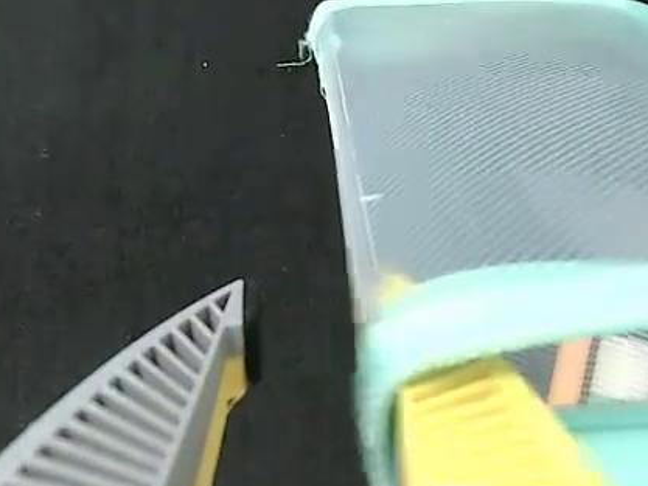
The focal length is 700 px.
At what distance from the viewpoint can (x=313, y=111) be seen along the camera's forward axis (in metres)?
0.278

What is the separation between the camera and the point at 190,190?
27.3 cm

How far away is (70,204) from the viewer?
27.0 cm

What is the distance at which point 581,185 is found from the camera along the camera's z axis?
0.262 m

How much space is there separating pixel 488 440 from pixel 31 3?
262 mm

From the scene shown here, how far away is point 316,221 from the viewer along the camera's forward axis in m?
0.274

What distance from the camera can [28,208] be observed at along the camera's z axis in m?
0.269

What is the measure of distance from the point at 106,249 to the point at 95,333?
32 mm

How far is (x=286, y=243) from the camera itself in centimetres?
27.3

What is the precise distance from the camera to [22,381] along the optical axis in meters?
0.262

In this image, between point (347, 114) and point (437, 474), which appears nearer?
point (437, 474)

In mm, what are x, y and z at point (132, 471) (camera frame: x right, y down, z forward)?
(-22, 27, 84)

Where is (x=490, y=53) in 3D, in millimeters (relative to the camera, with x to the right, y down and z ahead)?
(66, -75, 280)

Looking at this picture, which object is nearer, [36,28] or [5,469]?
[5,469]

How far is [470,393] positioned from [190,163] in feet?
0.635

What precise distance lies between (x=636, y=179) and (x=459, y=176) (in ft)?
0.207

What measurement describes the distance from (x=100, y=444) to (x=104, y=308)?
187mm

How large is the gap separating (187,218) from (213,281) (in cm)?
2.7

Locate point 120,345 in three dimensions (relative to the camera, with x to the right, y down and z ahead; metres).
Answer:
(-0.076, 0.038, 0.266)

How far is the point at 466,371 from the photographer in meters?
0.107
